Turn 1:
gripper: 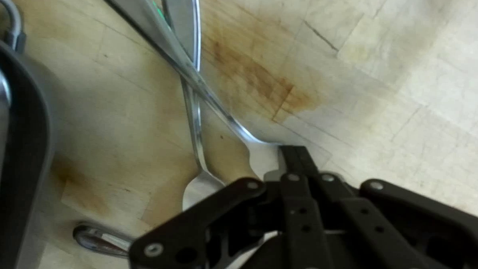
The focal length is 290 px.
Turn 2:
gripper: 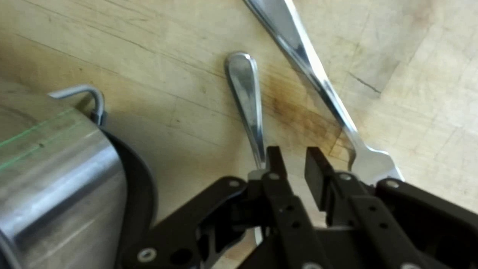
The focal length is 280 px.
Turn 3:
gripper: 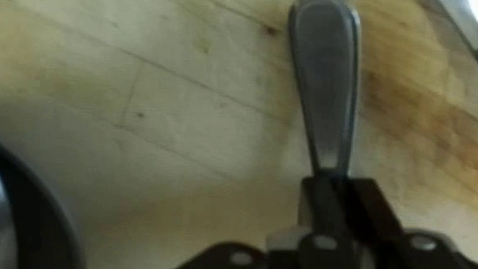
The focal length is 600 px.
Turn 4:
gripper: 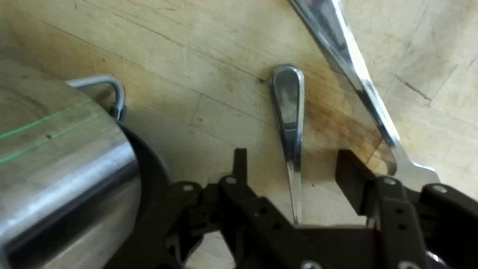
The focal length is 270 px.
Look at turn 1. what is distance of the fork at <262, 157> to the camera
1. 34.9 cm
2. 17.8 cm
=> 2.
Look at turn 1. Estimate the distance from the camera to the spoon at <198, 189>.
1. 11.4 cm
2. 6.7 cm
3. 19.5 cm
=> 3.
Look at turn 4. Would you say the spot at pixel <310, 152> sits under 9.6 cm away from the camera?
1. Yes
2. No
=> 2.
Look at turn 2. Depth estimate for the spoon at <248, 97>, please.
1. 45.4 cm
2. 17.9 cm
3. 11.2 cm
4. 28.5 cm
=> 2.
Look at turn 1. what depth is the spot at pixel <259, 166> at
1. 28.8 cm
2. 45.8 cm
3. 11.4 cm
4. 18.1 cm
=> 4.
